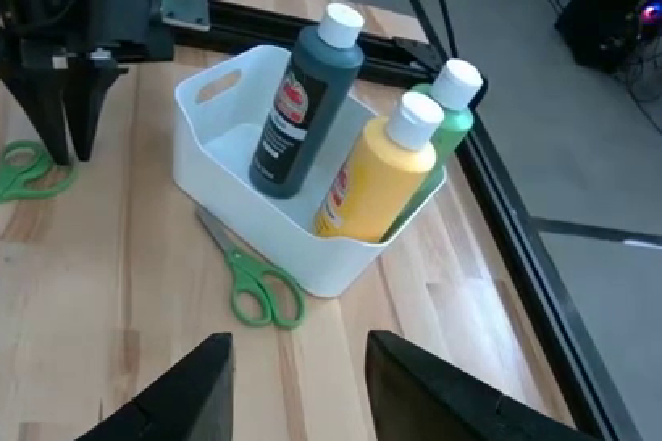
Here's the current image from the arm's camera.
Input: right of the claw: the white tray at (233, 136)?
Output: no
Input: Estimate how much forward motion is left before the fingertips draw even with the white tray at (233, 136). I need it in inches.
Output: 16.0 inches
